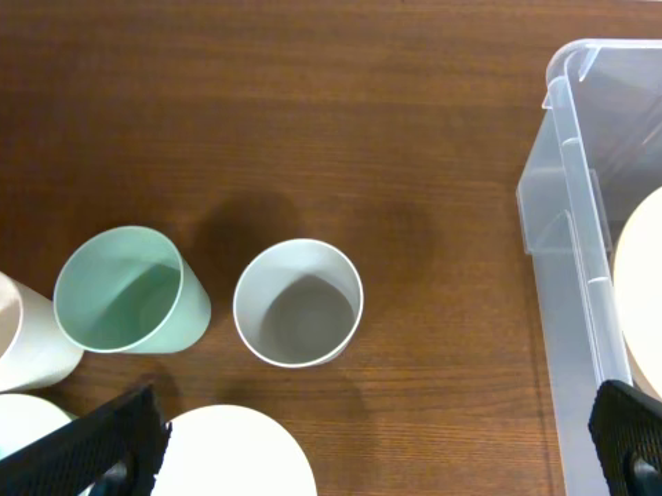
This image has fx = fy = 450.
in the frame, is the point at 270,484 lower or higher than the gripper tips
In the frame, the point at 270,484 appears lower than the gripper tips.
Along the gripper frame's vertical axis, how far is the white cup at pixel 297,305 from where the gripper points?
The gripper's vertical error to the white cup at pixel 297,305, expressed in its own frame, is 0.120m down.
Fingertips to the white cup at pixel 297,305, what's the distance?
The white cup at pixel 297,305 is located 0.261m from the end effector's fingertips.
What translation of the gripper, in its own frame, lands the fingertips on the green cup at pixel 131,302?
Using the gripper's own axes, the move from the fingertips to the green cup at pixel 131,302 is 0.186m to the left, 0.107m down and 0.206m forward.
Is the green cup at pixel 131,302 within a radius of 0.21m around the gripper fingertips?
No
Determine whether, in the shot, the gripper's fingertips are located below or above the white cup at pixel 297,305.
The gripper's fingertips appear below the white cup at pixel 297,305 in the shot.
